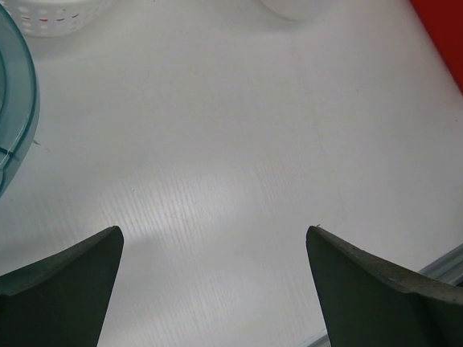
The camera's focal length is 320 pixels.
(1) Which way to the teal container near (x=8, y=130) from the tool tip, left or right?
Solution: left
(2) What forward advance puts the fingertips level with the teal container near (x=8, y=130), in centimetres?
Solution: about 6 centimetres
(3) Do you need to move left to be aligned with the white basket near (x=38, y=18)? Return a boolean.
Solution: true
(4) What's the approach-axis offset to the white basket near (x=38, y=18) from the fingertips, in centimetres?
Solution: about 15 centimetres
